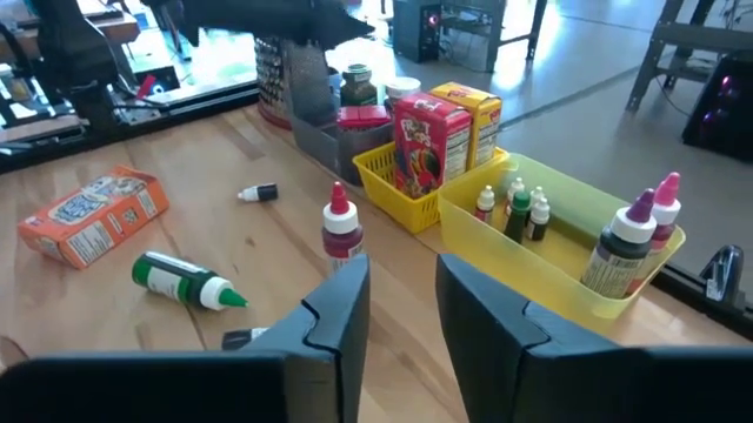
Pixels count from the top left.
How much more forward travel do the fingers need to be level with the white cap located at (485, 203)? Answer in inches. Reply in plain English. Projected onto the approach axis, the distance from the fingertips to the white cap located at (485, 203) comes to 11in.
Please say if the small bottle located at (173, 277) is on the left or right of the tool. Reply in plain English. Relative to my fingers, the small bottle located at (173, 277) is on my left.
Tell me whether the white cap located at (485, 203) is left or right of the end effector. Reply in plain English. From the hand's current position, the white cap located at (485, 203) is to the right.
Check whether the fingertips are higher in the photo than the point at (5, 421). Yes.
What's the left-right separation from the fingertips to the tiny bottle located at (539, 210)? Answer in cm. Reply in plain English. The arm's lateral step to align the jaws with the tiny bottle located at (539, 210) is 16cm to the right.
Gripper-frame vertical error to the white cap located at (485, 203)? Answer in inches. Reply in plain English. The up/down move of the end effector in its own frame that lines it up with the white cap located at (485, 203) is 3in down.
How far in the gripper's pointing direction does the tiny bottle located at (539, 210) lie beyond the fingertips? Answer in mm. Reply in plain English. Along the tool axis, the tiny bottle located at (539, 210) sits beyond the tool tip by 266mm.
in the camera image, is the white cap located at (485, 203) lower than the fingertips No.
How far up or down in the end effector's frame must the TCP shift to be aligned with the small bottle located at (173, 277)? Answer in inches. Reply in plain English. In the end effector's frame, the vertical correction needed to align with the small bottle located at (173, 277) is 5in down.
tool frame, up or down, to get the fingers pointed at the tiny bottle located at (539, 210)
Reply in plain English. For pointing at the tiny bottle located at (539, 210), the required vertical shift in the gripper frame is down.
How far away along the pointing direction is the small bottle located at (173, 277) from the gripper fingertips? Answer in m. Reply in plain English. The remaining forward travel before the fingers are even with the small bottle located at (173, 277) is 0.20m.
